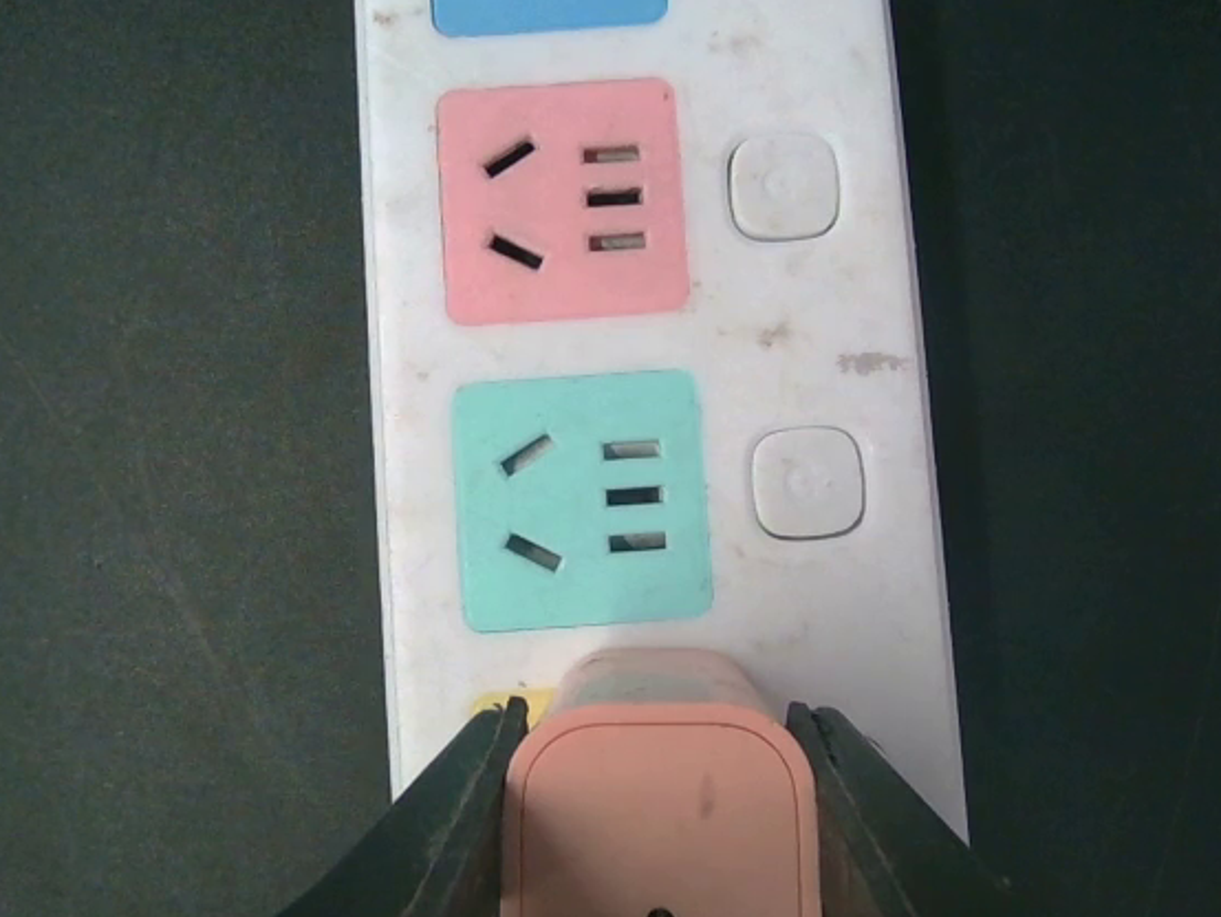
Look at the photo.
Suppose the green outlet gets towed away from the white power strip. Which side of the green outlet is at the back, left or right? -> right
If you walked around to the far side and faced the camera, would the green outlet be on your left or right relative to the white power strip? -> right
